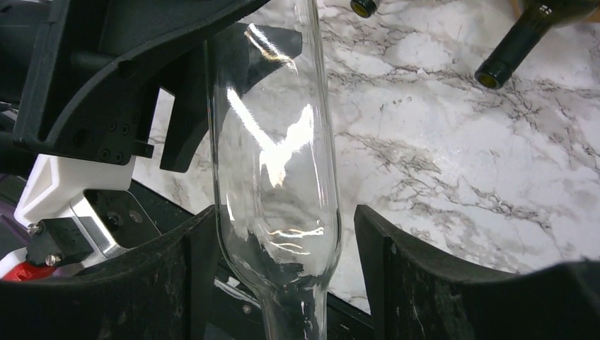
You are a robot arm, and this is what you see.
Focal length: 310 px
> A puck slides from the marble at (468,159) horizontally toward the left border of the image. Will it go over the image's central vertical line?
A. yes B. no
A
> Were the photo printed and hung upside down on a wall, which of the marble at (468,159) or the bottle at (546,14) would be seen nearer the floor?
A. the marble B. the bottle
B
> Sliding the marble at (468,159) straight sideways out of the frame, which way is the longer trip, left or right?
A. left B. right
A
